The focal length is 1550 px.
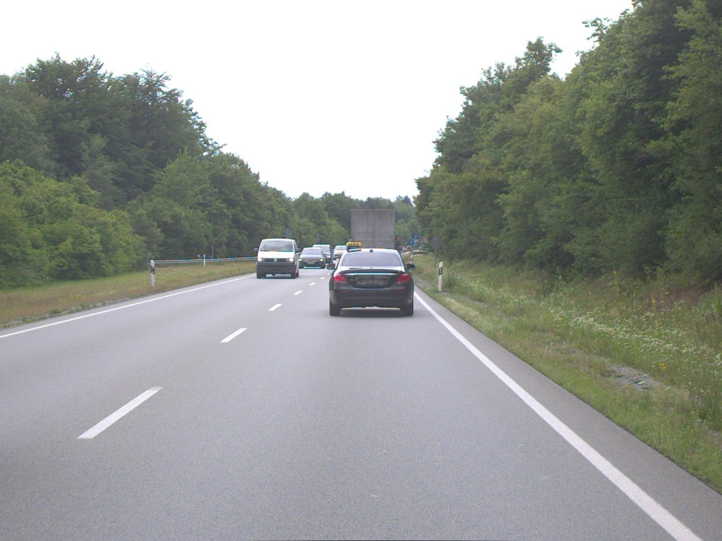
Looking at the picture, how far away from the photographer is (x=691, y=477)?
10.3 meters

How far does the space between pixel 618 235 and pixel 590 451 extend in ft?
93.6

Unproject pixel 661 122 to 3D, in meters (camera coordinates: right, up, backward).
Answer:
(7.05, 3.46, -36.28)

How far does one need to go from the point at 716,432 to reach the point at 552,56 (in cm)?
6886

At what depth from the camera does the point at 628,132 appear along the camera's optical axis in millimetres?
36657

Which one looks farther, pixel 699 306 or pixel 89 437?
pixel 699 306

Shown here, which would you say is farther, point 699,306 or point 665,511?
point 699,306

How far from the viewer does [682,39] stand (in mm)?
35817

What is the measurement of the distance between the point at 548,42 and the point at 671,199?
44260mm

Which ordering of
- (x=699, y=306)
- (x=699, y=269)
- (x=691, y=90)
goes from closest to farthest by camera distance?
(x=699, y=306)
(x=699, y=269)
(x=691, y=90)

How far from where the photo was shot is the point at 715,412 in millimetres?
13890

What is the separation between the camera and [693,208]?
34.4m

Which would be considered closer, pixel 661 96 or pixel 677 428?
pixel 677 428

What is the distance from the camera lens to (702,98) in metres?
30.3

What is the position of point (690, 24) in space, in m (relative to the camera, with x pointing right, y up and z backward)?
(7.58, 5.63, -35.51)

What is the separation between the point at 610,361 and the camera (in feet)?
65.1

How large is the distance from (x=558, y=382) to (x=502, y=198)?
2040 inches

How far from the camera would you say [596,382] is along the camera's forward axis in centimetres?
1680

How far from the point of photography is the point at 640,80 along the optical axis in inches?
1409

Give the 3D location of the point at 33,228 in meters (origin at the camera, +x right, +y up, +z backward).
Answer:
(-15.81, 2.00, -74.76)

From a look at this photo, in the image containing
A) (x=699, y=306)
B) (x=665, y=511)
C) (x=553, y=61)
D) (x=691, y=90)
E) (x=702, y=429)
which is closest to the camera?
(x=665, y=511)

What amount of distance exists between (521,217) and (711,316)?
41.3 meters

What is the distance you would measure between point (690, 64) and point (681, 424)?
2342 cm
